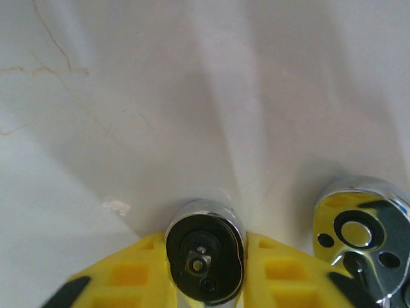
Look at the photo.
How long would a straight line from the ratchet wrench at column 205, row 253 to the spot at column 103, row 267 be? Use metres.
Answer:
0.029m
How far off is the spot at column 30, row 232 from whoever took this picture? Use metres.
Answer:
0.090m
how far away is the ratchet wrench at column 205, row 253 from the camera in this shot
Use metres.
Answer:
0.076m
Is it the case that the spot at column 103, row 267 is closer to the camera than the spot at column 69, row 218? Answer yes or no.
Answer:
Yes
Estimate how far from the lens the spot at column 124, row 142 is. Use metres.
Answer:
0.084m
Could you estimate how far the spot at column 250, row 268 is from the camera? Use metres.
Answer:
0.070m
